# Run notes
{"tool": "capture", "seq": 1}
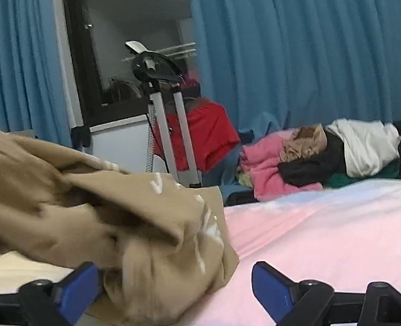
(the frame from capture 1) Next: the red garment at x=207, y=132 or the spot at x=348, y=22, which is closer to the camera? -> red garment at x=207, y=132
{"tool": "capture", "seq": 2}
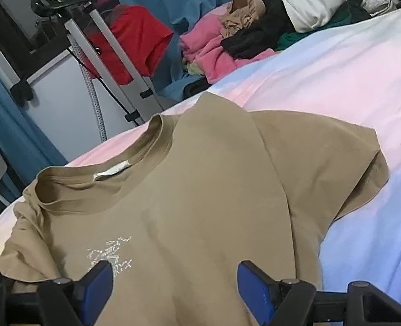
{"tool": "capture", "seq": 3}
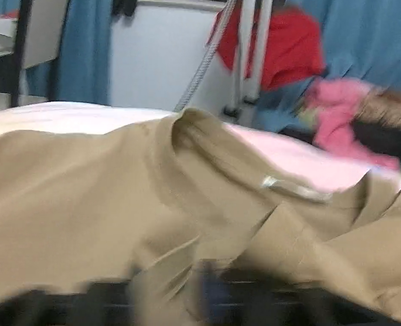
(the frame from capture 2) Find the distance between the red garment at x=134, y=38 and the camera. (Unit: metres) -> 1.09
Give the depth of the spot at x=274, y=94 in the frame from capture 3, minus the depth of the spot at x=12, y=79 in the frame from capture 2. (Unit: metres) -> -0.48
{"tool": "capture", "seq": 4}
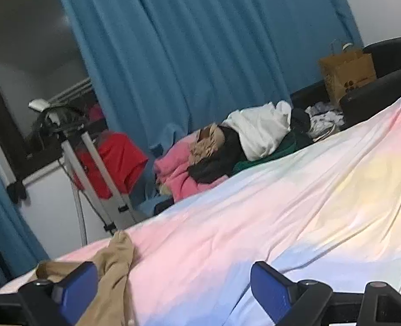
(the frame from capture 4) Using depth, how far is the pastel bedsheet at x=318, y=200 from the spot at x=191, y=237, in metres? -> 0.22
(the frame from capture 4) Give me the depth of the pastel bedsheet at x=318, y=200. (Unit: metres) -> 0.49
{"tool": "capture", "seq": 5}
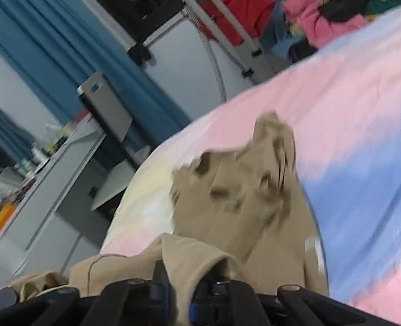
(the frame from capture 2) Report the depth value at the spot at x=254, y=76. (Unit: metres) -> 0.46
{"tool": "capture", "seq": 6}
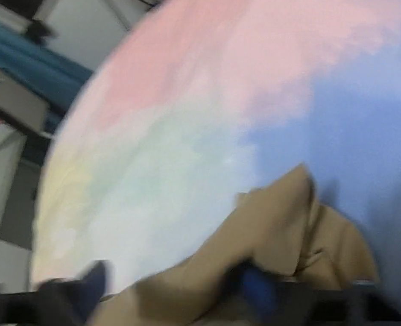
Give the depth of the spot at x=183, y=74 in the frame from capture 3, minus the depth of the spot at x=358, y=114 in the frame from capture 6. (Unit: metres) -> 1.38
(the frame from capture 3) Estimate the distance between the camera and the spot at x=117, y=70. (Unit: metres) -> 1.55
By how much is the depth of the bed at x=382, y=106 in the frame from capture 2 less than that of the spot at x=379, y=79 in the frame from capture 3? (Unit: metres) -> 0.95
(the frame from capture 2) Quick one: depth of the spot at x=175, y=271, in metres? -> 0.24
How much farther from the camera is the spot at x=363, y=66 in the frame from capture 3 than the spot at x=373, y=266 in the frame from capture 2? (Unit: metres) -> 1.05
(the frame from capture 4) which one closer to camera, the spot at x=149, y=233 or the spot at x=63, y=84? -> spot at x=149, y=233
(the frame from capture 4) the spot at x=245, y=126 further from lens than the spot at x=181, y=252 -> yes
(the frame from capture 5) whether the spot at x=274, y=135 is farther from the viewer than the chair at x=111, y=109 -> no
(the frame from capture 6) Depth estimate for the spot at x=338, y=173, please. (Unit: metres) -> 0.15
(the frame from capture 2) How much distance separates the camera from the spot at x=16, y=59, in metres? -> 1.58
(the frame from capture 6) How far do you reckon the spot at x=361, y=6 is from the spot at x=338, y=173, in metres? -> 0.13
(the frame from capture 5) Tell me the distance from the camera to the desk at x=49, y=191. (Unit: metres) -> 1.33
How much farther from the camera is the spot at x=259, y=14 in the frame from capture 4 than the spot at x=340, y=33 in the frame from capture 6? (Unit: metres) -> 1.53
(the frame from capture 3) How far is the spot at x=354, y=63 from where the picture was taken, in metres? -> 1.21
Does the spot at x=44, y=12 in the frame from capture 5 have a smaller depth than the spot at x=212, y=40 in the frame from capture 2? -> no
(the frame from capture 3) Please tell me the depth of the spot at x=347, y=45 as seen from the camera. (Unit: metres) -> 1.21
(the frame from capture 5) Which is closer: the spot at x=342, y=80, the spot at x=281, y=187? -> spot at x=281, y=187
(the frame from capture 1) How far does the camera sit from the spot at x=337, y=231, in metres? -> 0.40
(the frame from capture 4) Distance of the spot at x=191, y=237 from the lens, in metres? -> 0.53
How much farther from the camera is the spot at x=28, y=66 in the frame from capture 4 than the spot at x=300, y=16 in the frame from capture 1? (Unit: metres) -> 0.32
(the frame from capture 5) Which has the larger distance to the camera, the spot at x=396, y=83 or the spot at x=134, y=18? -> spot at x=134, y=18
